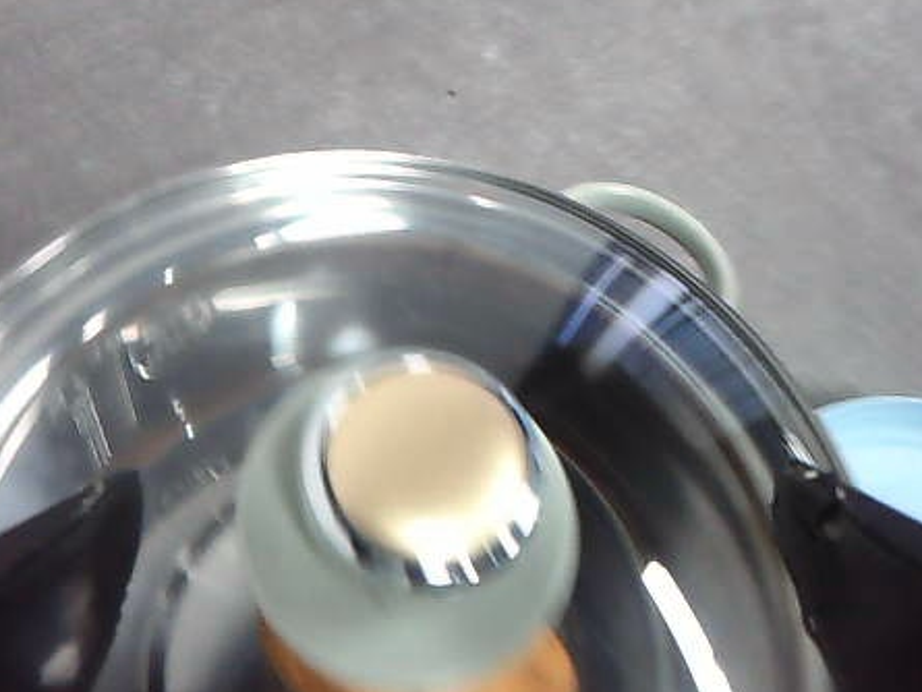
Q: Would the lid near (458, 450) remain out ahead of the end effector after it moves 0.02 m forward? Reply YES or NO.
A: YES
